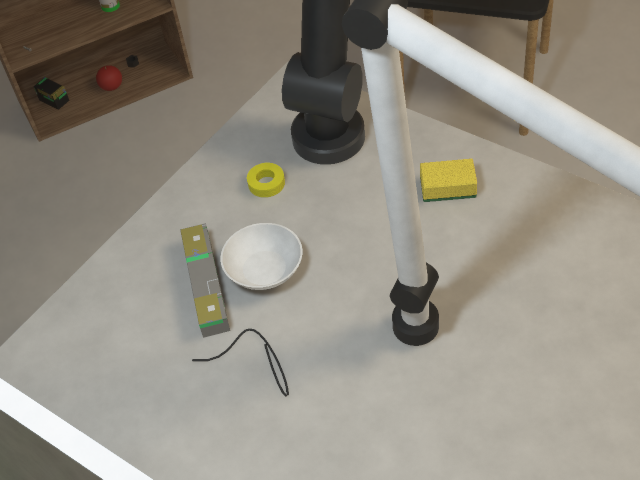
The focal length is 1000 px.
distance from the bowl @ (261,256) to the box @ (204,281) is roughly 11 cm
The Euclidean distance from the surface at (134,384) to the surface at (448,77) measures 72 cm.
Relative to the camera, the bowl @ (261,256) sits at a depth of 162 cm.
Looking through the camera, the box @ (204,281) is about 155 cm away.
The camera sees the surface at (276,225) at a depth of 161 cm.
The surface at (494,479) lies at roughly 134 cm from the camera.
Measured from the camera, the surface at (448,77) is 103 cm away.
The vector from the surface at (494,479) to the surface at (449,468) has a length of 6 cm.
